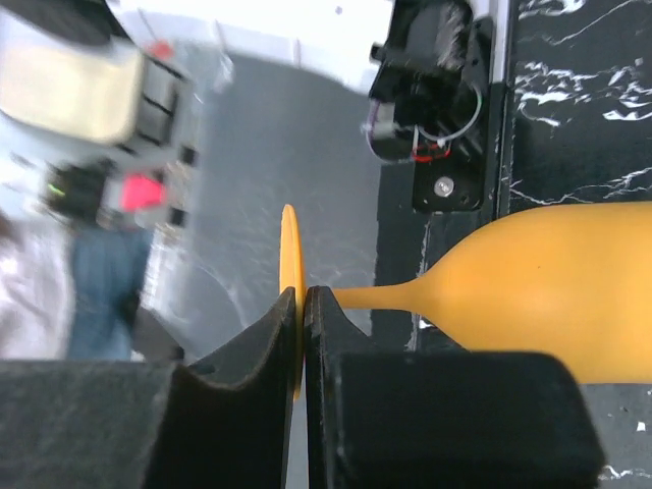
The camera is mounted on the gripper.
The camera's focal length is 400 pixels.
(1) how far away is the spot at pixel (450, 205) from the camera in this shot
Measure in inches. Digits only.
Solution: 15.1
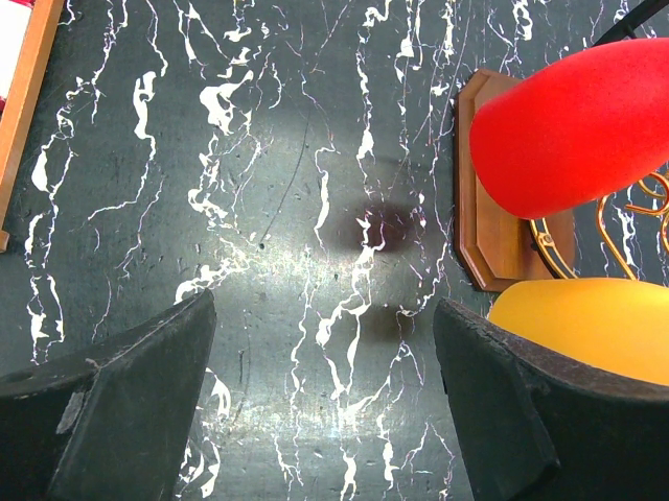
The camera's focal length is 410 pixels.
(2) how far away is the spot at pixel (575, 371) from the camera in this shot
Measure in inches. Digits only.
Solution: 3.1
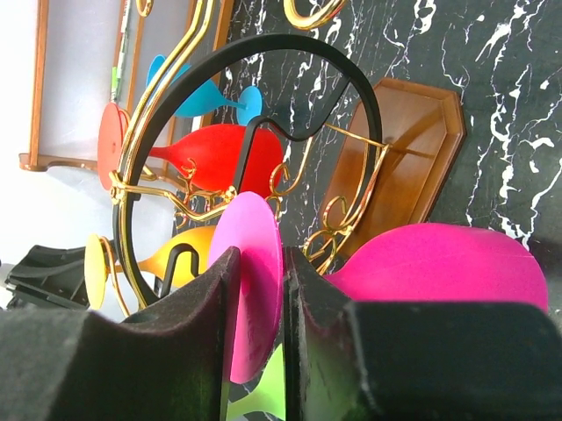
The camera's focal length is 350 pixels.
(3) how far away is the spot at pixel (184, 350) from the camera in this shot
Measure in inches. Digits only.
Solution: 2.4
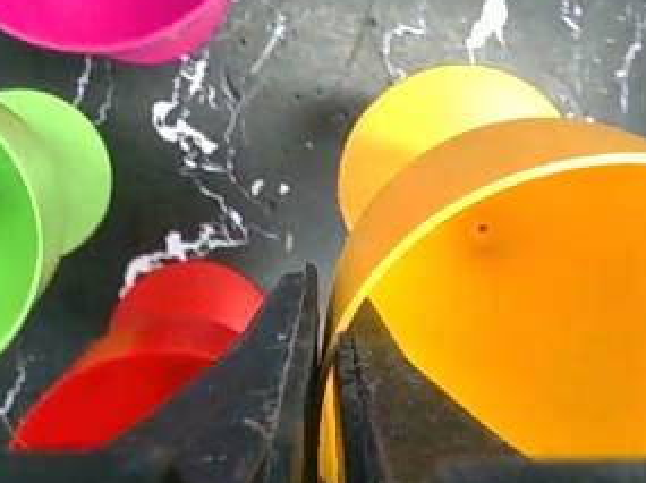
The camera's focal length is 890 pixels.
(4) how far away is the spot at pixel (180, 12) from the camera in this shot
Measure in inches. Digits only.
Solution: 11.0
